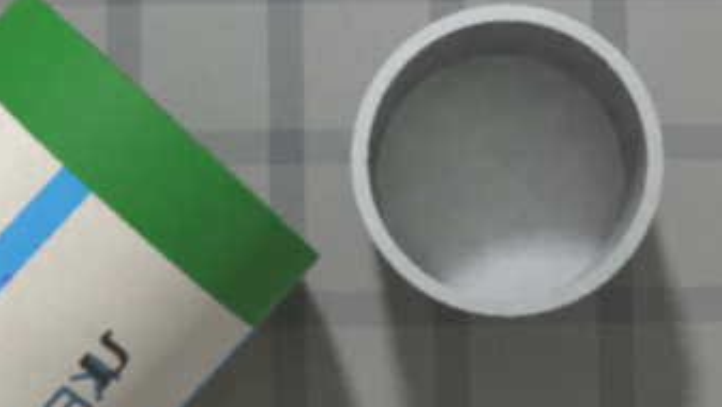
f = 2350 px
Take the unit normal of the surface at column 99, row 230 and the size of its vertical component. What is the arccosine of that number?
12°.
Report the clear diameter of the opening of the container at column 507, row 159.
42 millimeters.
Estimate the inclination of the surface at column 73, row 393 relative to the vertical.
50°.
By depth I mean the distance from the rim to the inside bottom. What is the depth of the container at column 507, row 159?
40 millimeters.
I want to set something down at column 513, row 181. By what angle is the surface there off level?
0°.
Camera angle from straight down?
4°.
